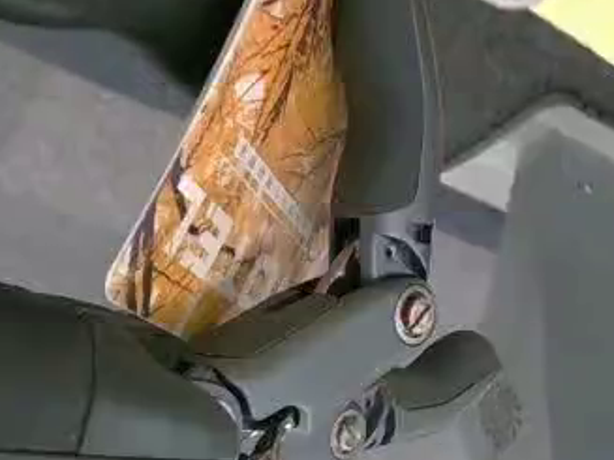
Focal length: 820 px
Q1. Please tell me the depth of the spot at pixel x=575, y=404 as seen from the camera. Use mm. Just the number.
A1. 1210

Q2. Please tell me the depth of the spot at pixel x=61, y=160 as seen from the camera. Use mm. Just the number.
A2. 1737

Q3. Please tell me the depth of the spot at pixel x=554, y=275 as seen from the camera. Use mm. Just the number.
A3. 1287

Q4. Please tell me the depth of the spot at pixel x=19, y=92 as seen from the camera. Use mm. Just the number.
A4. 1547

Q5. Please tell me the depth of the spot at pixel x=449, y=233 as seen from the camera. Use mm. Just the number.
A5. 1822

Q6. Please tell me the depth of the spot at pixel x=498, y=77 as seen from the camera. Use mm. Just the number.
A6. 1368

